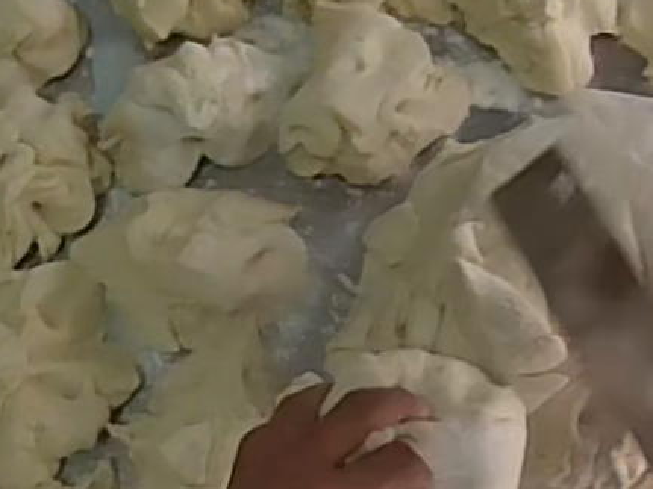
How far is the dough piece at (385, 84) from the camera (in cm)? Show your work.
Edges: (284, 106), (470, 106)
Real size ~ 13.1 cm
Apparent size = 470 - 284 = 186 px
Focal length ~ 960 px
Depth = focal length * real size / apparent size = 960 * 13.1 / 186 = 67.6 cm
